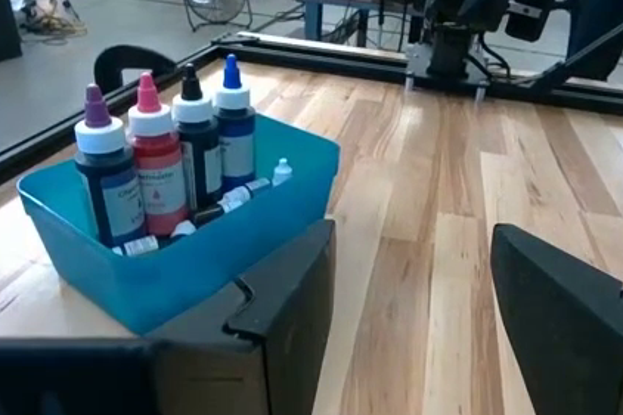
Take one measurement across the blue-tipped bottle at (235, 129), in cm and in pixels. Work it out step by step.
Real size ≈ 10.8 cm
Endpoints: (229, 55), (241, 184)
Apparent size = √((241 - 229)² + (184 - 55)²) = 130 px
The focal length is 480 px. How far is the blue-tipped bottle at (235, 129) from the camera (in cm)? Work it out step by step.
Distance from the camera = focal length × real size / apparent size = 480 × 10.8 / 130 = 39.9 cm
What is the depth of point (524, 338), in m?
0.090
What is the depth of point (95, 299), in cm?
28.7
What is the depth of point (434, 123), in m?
0.641
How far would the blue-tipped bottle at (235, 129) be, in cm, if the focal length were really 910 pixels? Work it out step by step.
Distance from the camera = focal length × real size / apparent size = 910 × 10.8 / 130 = 75.6 cm
